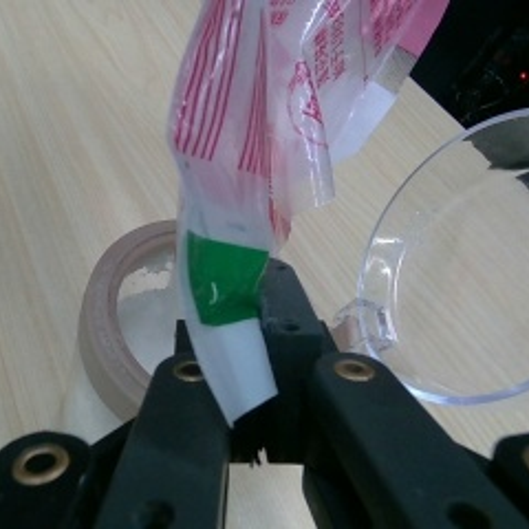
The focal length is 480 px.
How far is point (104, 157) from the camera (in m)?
0.32
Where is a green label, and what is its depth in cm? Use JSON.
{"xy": [228, 265], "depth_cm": 8.2}
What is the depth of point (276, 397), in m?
0.08
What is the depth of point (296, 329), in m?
0.08
